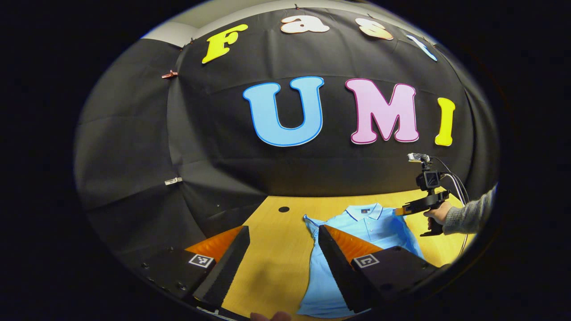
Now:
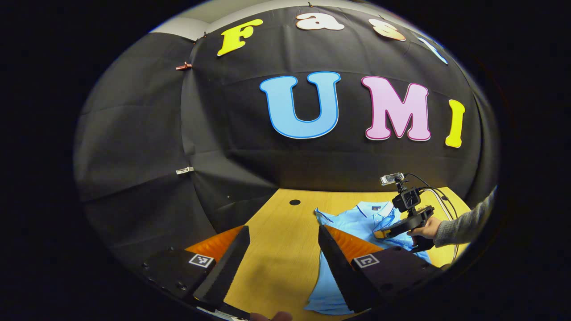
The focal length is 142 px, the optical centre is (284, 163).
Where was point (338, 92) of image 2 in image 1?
[321, 97]
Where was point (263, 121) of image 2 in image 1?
[248, 130]
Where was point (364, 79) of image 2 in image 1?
[348, 82]
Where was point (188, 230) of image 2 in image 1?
[181, 239]
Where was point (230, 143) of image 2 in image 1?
[216, 152]
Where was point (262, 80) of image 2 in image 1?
[246, 88]
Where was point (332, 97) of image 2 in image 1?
[316, 102]
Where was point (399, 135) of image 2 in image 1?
[386, 138]
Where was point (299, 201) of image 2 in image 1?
[288, 208]
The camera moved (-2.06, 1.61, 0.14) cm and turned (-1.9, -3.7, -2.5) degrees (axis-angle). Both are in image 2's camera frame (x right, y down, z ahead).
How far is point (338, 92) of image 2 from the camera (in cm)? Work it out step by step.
In image 1: (321, 97)
Lens distortion: too large to triangulate
Estimated depth ≈ 47.4 cm
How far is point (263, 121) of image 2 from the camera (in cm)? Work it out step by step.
In image 1: (248, 130)
Lens distortion: too large to triangulate
Estimated depth ≈ 60.2 cm
